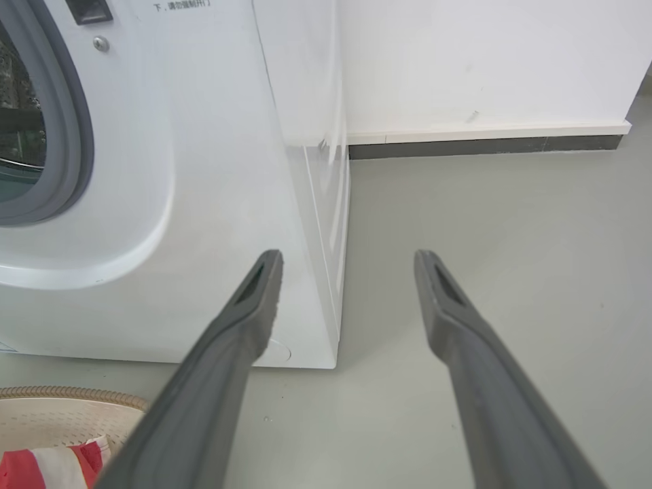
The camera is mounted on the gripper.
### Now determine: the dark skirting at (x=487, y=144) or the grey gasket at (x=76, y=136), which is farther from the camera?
the dark skirting

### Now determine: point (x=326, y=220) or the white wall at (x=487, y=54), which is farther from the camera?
the white wall at (x=487, y=54)

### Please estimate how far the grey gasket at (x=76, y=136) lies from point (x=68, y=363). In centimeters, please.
50.5 centimeters

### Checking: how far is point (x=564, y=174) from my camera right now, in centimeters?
75.8 centimeters

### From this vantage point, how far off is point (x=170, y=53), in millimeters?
185 millimeters

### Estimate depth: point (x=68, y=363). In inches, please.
23.0 inches

